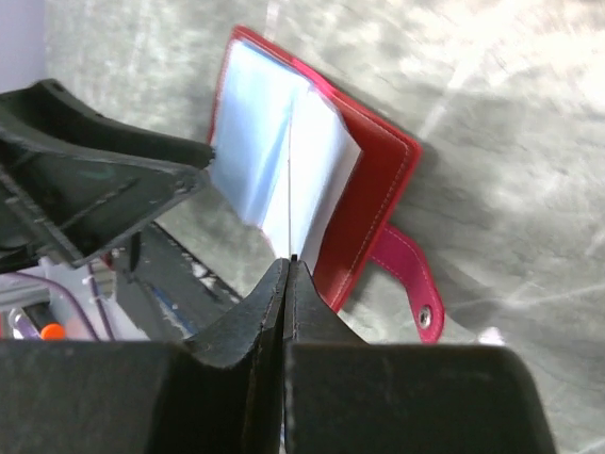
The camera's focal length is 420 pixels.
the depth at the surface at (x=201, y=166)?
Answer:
Around 28.5 cm
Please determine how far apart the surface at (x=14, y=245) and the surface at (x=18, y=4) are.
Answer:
Around 49.8 cm
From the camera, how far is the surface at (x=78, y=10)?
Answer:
Around 46.7 cm
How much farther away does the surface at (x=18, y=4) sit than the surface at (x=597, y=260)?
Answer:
Around 43.1 cm
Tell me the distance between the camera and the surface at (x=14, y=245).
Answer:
Around 25.6 cm
